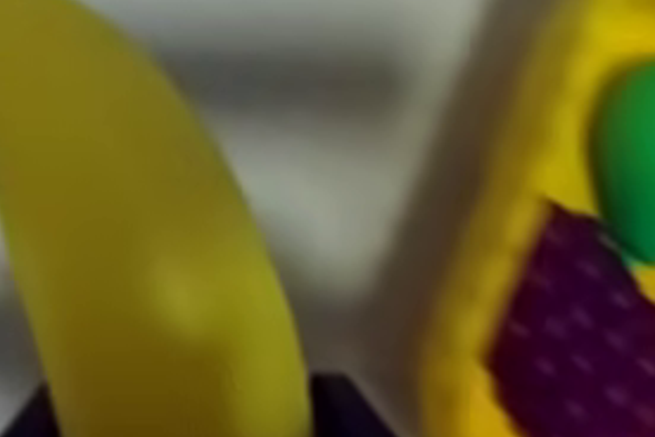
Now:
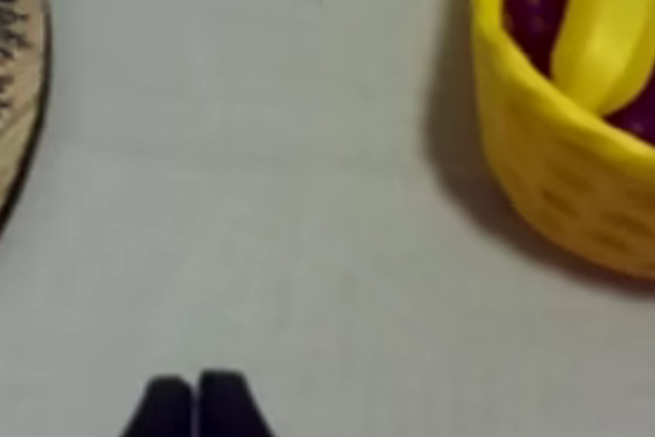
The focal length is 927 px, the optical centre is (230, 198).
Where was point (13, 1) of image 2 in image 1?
out of view
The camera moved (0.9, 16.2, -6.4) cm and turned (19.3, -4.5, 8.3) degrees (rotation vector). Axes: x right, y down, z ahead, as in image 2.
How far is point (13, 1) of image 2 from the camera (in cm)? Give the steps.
Same point in image 1: out of view, so can't triangulate
Estimated depth ≈ 36.1 cm
